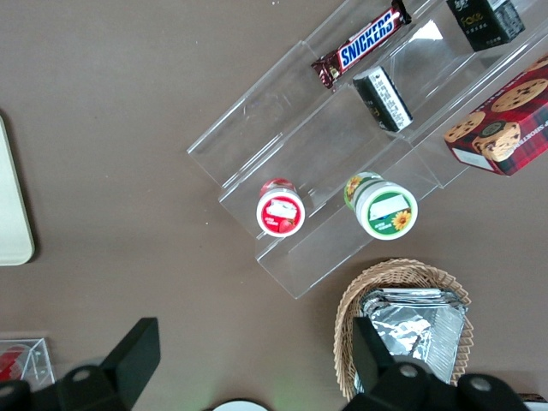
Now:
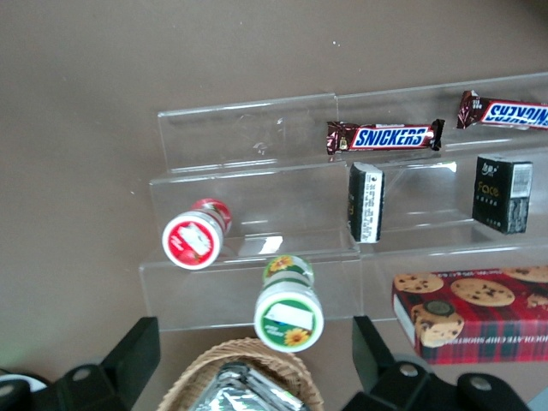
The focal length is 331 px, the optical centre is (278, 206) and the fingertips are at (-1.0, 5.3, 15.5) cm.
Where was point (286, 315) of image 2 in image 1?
[384, 208]
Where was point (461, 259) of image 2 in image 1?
[487, 86]
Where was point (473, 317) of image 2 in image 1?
[523, 115]
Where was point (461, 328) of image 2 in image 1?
[518, 129]
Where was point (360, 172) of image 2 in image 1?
[363, 79]
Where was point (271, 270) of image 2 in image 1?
[349, 193]
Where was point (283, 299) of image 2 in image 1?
[373, 200]
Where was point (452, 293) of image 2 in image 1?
[496, 113]
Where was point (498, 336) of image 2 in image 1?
out of view
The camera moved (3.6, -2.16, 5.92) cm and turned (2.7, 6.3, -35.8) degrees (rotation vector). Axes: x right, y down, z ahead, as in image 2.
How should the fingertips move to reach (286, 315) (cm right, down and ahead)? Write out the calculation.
Match in image 1: (384, 208)
Lens distortion: small
Corrected for the turn = (384, 208) rotated by (-2.7, -6.3, 35.8) degrees = (323, 272)
Disparity in y = 272 - 315 = -43 px
Pixels from centre = 272 - 206 = 66 px
Depth = (focal length × move down - pixels from centre × move ahead) / disparity = (331 × (-2.16) - 66 × 5.92) / (-43) = (-714.96 - 390.72) / (-43) = -1105.68 / (-43) = 25.7 cm
Right of the camera = (x - centre x) × depth / focal length = (286 - 278) × 25.7 / 331 = 0.6 cm
Down from the camera = (y - centre y) × depth / focal length = (315 - 206) × 25.7 / 331 = 8.5 cm
From the fingertips = (right, down, depth) - fingertips = (0.6, 8.5, 25.7) - (-1.0, 5.3, 15.5) = (1.6, 3.2, 10.2) cm
Would closing now pinch that exact spot? no
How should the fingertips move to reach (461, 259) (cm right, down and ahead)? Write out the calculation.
Match in image 1: (487, 86)
Lens distortion: small
Corrected for the turn = (487, 86) rotated by (-2.7, -6.3, 35.8) degrees = (463, 233)
Disparity in y = 233 - 259 = -26 px
Pixels from centre = 233 - 206 = 27 px
Depth = (focal length × move down - pixels from centre × move ahead) / disparity = (331 × (-2.16) - 27 × 5.92) / (-26) = (-714.96 - 159.84) / (-26) = -874.8 / (-26) = 33.6 cm
Right of the camera ≈ 18.8 cm
Down from the camera ≈ 5.5 cm
From the fingertips = (right, down, depth) - fingertips = (18.8, 5.5, 33.6) - (-1.0, 5.3, 15.5) = (19.8, 0.2, 18.1) cm
Would closing now pinch that exact spot? no
